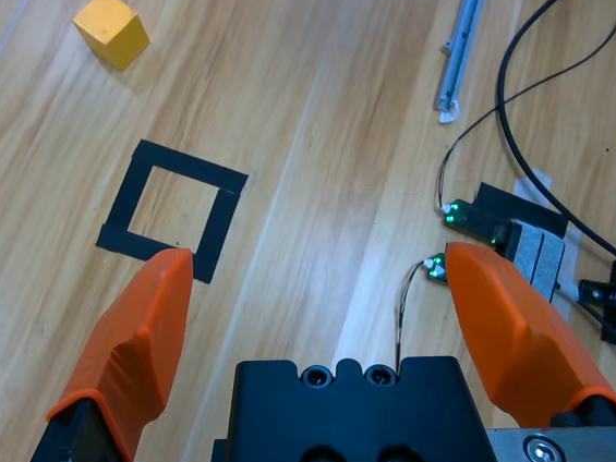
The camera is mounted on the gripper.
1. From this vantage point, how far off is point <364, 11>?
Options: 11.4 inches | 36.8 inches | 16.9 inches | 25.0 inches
16.9 inches
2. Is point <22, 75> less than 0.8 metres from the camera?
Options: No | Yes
Yes
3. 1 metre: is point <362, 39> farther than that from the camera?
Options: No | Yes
No
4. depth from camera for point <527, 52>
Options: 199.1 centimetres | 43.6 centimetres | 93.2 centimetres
43.6 centimetres
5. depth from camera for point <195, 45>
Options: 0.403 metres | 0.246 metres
0.403 metres
